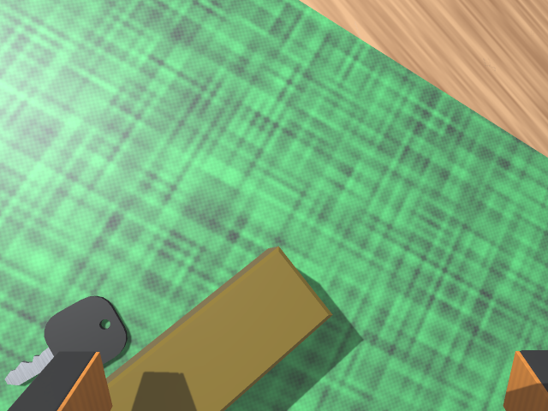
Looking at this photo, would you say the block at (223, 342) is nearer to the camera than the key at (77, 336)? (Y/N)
Y.

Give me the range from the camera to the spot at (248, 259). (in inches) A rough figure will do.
7 in.

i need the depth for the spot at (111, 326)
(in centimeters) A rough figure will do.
17 cm.

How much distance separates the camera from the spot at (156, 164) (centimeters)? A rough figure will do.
18 cm.

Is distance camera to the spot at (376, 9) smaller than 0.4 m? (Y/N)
Y.

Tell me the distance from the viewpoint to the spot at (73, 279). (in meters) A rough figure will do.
0.17 m.

